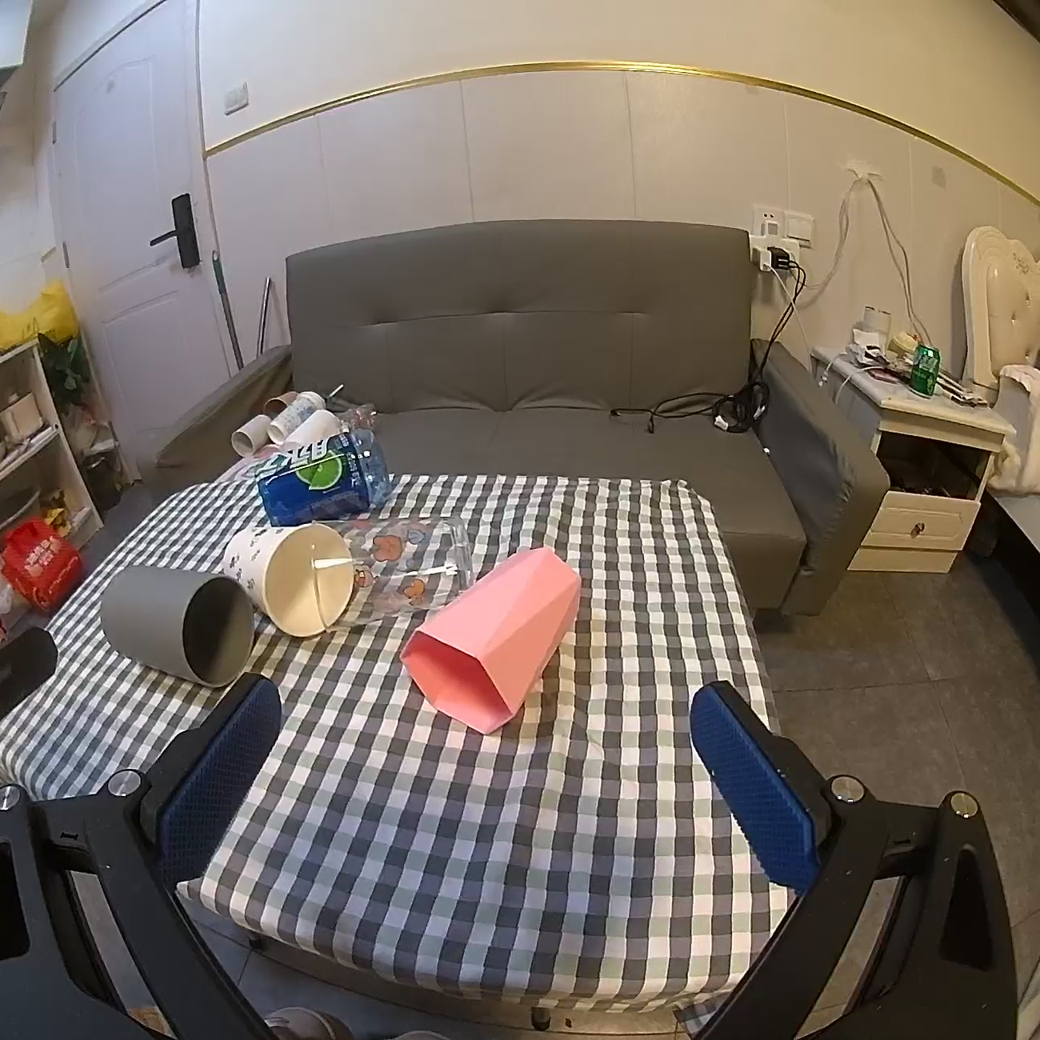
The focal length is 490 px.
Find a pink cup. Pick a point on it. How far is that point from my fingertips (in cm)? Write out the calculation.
Where the fingertips would meet: at (491, 672), depth ≈ 12.9 cm
Pink cup: at (496, 640), depth ≈ 22.7 cm
Ahead = object depth - fingertip depth = 22.7 - 12.9 = 9.8 cm
Right of the fingertips ≈ 0.3 cm
Down from the fingertips ≈ 1.2 cm
Total distance = √(ahead² + right² + down²) = √(9.8² + 0.3² + 1.2²) = 9.9 cm
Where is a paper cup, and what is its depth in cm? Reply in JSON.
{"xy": [296, 580], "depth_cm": 29.4}
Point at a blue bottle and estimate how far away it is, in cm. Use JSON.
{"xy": [319, 476], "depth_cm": 39.1}
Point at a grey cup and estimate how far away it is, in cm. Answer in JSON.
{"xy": [179, 620], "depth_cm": 24.0}
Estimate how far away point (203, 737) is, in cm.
7.4
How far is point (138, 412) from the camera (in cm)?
159.4
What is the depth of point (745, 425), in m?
0.965
